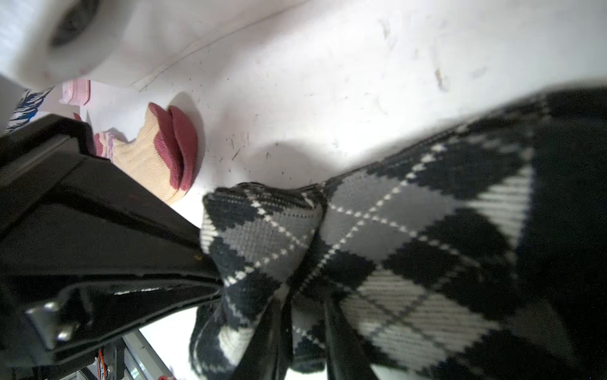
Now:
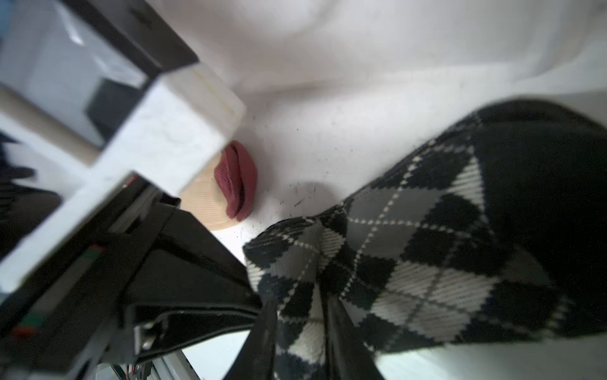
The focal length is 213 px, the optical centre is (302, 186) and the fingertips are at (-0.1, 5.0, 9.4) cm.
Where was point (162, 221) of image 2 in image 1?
[64, 170]
